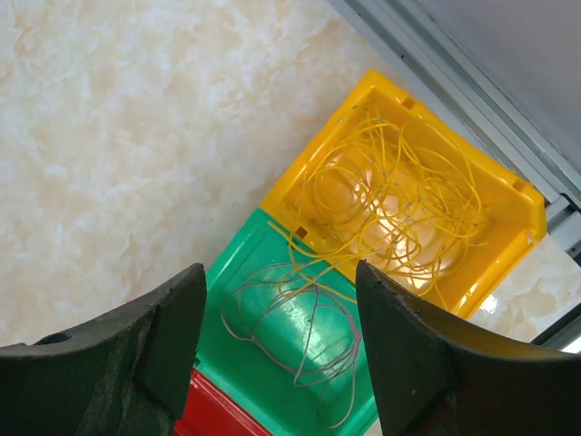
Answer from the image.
> left/right distance from the fingertips to the yellow bin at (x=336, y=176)
right by 0.044 m
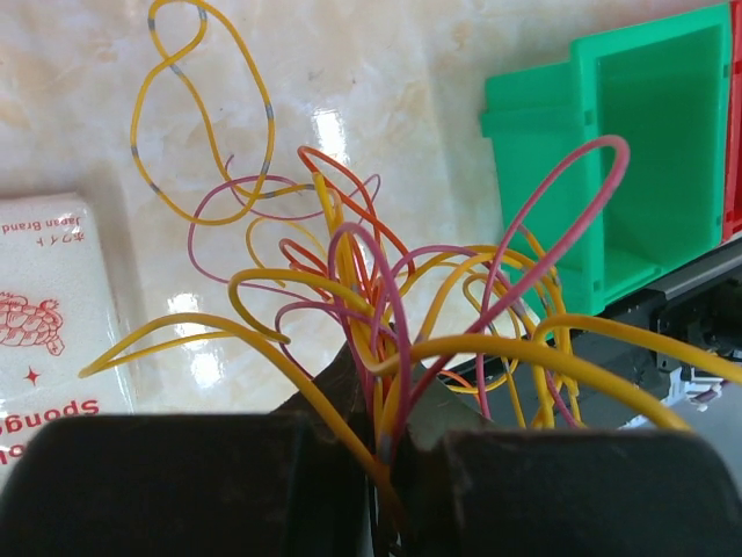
> left/right distance from the fingertips to the white printed box at (x=58, y=313)
left by 0.128 m
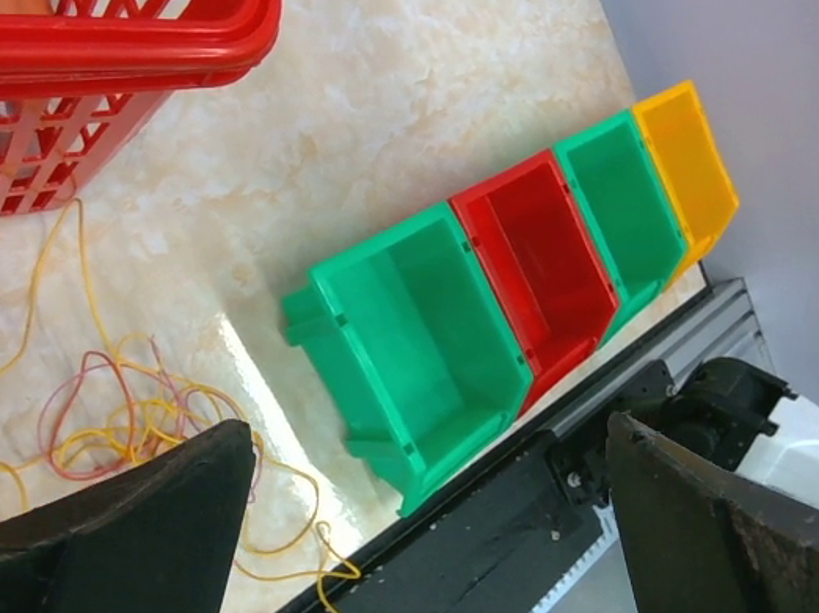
> left/right distance from the fingertips to the red basket at (x=43, y=94)
left by 0.100 m
